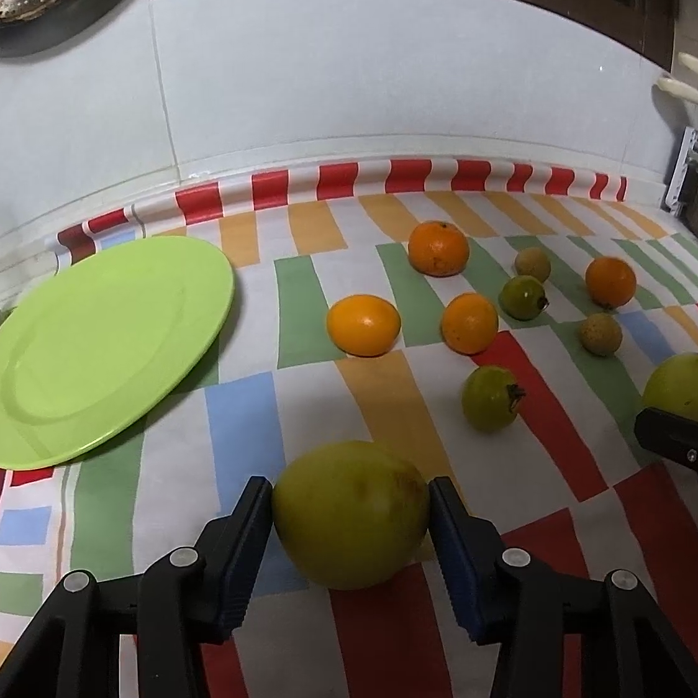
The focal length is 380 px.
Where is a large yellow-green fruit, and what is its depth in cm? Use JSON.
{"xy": [351, 516], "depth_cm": 9.1}
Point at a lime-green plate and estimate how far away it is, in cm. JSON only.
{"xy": [105, 351], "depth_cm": 20.8}
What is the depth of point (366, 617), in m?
0.119
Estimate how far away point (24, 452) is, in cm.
14.5
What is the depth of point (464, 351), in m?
0.196
